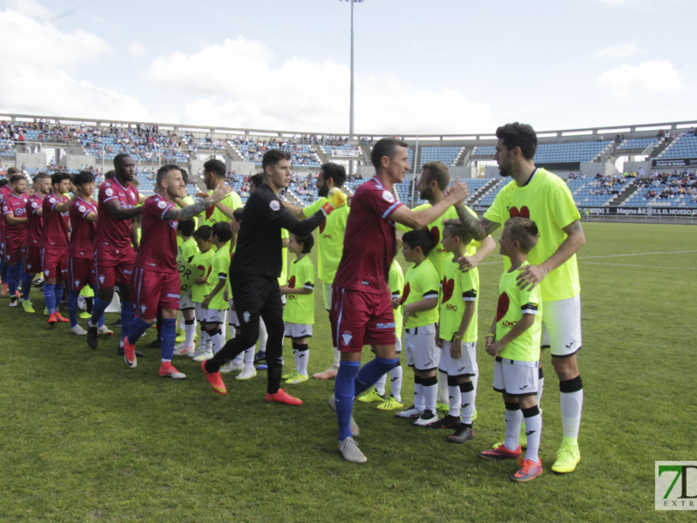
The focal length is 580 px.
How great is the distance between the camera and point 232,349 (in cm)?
545

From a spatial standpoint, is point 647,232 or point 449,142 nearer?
point 647,232

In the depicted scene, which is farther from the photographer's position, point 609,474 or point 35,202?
point 35,202

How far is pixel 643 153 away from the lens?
6152 cm

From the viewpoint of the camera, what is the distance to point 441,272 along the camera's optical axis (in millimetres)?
5486

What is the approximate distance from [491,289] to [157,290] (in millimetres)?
8370

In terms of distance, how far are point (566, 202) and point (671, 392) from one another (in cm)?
301

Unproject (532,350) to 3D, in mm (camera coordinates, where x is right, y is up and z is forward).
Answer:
(1275, -621, 4168)

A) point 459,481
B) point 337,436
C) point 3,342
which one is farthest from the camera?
point 3,342

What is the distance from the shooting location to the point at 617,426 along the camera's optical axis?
5.09 meters

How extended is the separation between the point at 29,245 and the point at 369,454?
750cm

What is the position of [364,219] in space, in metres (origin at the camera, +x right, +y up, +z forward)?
(0.12, 0.32, 4.39)

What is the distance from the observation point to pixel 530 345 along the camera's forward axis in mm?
4162

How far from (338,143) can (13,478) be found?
72.0 metres

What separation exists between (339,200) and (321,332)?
4.01 meters

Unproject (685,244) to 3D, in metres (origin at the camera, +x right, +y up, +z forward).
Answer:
(14.22, 0.72, 25.91)

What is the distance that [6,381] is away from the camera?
572cm

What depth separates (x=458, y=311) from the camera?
16.1 ft

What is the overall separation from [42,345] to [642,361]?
7.51 meters

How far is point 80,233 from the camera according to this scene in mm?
7841

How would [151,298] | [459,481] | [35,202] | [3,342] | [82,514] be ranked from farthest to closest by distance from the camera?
[35,202] > [3,342] > [151,298] > [459,481] > [82,514]

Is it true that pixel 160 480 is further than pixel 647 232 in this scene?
No

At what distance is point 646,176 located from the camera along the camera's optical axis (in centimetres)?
5858
